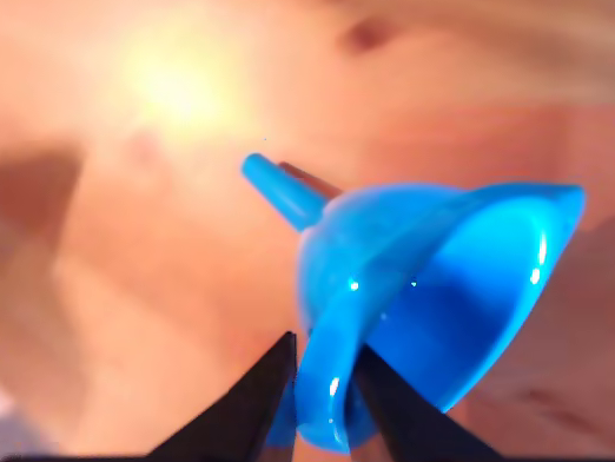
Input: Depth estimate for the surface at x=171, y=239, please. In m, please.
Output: Close to 0.224 metres.
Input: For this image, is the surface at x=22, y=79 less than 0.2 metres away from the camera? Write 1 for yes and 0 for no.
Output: 0
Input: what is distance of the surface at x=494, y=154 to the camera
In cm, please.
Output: Roughly 16.6 centimetres from the viewpoint.
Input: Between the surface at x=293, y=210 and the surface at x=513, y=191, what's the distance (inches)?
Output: Best guess: 2.8 inches.
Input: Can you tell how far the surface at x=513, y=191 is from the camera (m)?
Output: That's 0.117 metres.
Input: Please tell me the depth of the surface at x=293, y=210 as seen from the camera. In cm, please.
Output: Roughly 16.7 centimetres from the viewpoint.
